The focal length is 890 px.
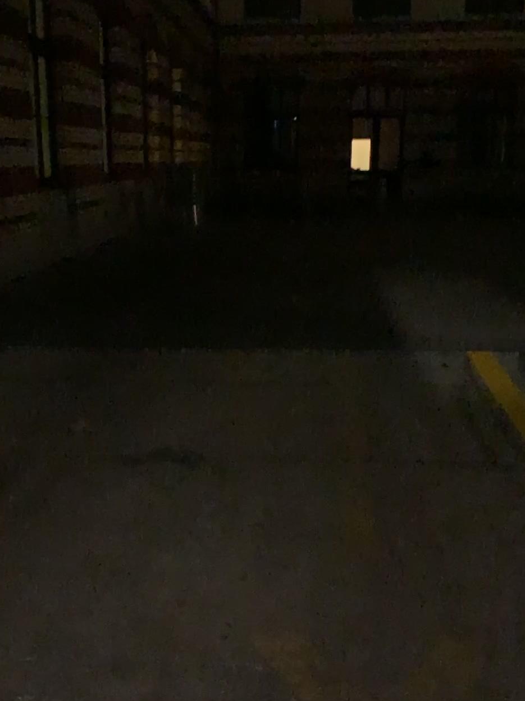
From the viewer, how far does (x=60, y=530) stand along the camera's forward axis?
10.8 ft

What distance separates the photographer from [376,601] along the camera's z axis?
9.28 feet

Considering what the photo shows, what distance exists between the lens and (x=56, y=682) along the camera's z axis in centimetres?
242

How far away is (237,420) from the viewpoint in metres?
4.40

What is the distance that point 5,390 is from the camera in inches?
189

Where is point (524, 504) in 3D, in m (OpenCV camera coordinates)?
(1.02, 0.60, 3.50)

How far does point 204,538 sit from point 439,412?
1732mm

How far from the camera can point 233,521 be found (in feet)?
11.1

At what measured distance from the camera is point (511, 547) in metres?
3.18

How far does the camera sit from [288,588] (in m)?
2.91

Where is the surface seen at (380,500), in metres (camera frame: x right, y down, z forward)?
(0.47, 0.60, 3.55)

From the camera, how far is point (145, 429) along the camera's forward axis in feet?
14.0

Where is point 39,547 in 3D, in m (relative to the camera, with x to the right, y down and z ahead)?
(-0.80, 0.71, 3.16)
